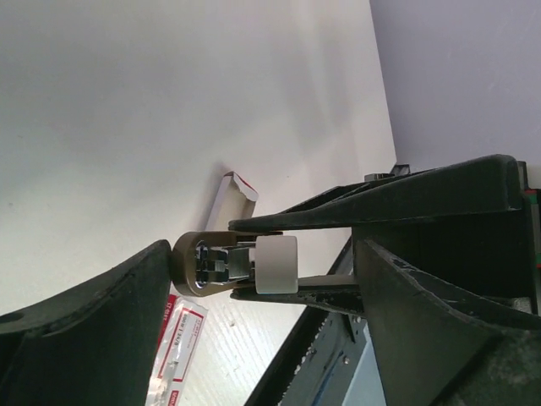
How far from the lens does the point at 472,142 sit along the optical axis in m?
0.67

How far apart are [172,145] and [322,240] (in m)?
0.24

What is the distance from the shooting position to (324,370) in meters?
0.42

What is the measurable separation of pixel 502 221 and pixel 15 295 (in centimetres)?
21.7

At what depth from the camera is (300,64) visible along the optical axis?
401mm

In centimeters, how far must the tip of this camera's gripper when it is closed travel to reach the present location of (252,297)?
3.3

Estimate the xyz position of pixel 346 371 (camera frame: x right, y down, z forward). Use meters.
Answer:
(0.097, 0.217, 0.466)

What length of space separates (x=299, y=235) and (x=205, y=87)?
185mm

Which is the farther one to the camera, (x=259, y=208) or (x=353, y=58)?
(x=353, y=58)

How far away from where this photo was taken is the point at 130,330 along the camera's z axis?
100 mm

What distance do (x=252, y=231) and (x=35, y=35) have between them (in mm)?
146

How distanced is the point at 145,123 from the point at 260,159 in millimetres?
125

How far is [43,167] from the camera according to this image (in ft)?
0.60

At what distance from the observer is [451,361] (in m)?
0.07

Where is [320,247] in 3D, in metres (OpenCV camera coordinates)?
(0.059, 0.053, 0.431)

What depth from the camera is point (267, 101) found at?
13.68 inches

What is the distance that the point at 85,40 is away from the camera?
202 millimetres

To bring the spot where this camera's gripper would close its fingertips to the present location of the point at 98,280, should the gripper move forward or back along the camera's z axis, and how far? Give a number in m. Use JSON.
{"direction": "back", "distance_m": 0.050}

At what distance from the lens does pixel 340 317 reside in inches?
18.12

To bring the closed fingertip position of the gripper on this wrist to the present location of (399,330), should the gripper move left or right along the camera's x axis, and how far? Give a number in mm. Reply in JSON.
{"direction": "right", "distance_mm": 38}

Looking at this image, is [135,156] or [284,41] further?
[284,41]

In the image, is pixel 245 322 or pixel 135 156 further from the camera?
pixel 245 322

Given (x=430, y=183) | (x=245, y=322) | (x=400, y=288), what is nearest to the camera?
(x=400, y=288)

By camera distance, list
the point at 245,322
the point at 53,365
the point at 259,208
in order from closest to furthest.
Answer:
the point at 53,365
the point at 245,322
the point at 259,208

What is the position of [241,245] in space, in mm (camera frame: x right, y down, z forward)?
(-12, 18, 153)

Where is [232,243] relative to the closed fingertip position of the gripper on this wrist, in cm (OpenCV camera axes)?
(-1.3, -0.1, 0.7)

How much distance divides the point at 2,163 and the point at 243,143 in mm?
181
